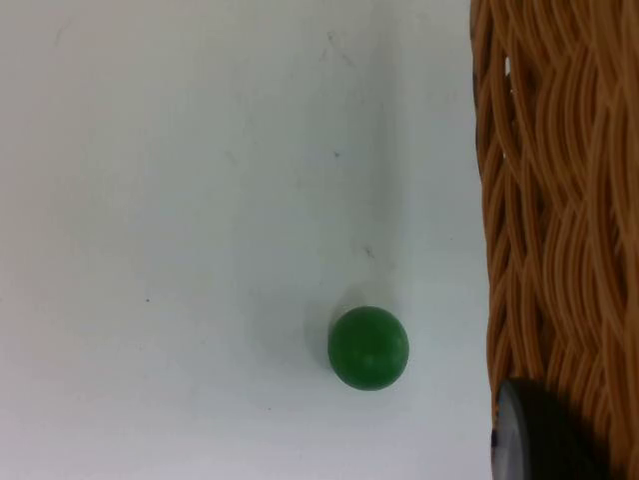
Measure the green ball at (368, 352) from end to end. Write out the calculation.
Real size ≈ 4.5 cm
Edges: (368, 306), (368, 390)
Size in pixels = 390 - 306 = 84 px
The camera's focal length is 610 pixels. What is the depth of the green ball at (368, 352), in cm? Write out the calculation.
Distance from the camera = focal length · real size / size in pixels = 610 · 4.5 / 84 = 32.7 cm
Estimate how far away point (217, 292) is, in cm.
31.3
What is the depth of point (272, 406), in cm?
32.0
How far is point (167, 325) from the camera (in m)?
0.30
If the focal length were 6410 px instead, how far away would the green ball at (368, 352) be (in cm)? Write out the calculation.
Distance from the camera = focal length · real size / size in pixels = 6410 · 4.5 / 84 = 343.4 cm
